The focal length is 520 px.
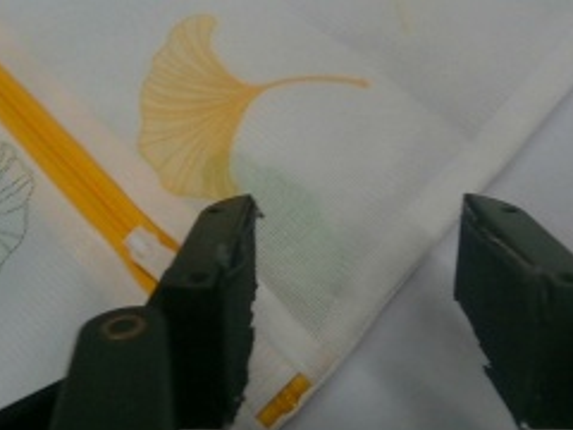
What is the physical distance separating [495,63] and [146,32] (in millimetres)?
107

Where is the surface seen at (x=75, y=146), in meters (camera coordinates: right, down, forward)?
(-0.061, -0.020, 0.154)

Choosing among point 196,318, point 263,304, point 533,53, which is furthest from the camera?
point 533,53

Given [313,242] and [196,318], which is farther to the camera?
[313,242]

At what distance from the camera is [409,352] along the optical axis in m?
0.13

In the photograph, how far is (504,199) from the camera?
0.427 ft

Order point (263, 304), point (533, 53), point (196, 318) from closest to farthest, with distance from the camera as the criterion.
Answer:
point (196, 318) → point (263, 304) → point (533, 53)

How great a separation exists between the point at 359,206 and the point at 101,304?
6.4cm

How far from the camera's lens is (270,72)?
155mm

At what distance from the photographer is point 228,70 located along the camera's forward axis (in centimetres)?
15.7

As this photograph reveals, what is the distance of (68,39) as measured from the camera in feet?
0.55

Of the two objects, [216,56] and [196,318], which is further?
[216,56]

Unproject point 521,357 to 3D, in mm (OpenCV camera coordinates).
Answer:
(34, 21, 74)

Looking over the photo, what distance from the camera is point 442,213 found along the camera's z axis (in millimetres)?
120

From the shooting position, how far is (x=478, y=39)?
0.492ft

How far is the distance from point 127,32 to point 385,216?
0.10 meters

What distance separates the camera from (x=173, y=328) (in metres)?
0.07

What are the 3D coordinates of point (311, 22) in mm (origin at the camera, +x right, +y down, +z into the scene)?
(8, -59, 159)

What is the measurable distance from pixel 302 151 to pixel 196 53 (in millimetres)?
47

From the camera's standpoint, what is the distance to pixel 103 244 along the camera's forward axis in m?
0.13

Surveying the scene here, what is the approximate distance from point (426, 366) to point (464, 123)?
2.64 inches

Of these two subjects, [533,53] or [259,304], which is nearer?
[259,304]

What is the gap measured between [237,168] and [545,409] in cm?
9.9
